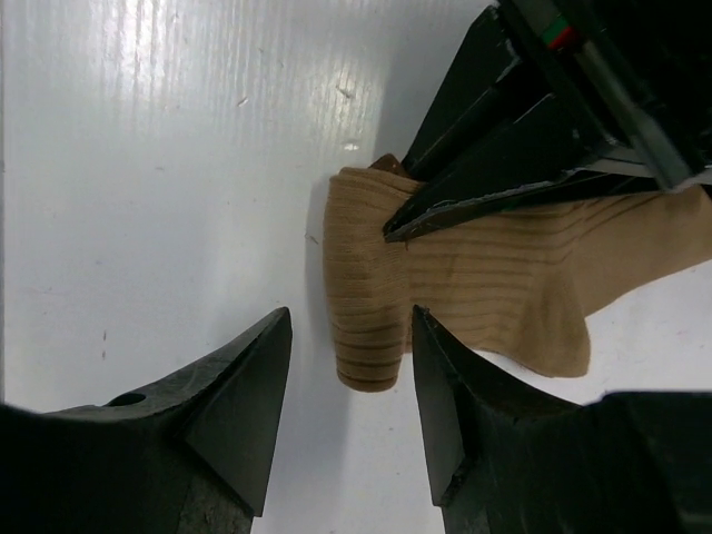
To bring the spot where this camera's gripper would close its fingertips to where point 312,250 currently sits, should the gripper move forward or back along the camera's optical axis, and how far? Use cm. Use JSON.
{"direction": "forward", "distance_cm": 3.3}

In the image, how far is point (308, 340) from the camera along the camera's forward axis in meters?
0.19

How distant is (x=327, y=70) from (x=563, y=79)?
3.63 inches

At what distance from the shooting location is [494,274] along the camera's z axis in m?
0.19

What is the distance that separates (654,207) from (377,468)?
18.7 cm

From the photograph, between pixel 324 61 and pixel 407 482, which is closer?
pixel 324 61

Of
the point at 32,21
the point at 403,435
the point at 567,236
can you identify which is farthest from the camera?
the point at 403,435

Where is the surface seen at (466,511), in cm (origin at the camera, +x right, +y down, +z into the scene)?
(1.8, 4.4, 7.7)

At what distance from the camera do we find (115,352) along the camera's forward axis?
0.559 ft

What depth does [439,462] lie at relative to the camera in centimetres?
9.3

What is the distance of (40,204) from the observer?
153 millimetres

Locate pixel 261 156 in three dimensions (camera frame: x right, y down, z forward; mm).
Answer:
(-40, -42, 169)

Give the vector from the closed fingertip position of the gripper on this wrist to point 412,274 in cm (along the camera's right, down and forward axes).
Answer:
(2.5, -1.4, 3.6)

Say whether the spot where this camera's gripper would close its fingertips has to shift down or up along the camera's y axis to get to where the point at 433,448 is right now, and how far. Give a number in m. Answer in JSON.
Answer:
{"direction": "down", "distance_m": 0.025}

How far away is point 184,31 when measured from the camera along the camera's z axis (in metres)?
0.15

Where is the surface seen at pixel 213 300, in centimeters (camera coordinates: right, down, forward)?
(-6.1, 1.5, 17.6)

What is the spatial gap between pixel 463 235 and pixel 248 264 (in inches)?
3.58

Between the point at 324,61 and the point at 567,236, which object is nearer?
the point at 324,61

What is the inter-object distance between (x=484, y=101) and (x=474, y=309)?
9.7cm

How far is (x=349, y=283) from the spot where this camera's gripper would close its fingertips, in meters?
0.02

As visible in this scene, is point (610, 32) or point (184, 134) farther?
point (184, 134)

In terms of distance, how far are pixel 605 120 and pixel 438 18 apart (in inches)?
3.93

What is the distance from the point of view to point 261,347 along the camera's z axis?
0.11m

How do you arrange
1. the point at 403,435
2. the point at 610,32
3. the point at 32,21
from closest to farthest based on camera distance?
1. the point at 610,32
2. the point at 32,21
3. the point at 403,435

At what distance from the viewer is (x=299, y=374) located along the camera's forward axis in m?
0.19

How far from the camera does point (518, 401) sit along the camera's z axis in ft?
0.24

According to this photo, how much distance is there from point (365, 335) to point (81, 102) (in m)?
0.13
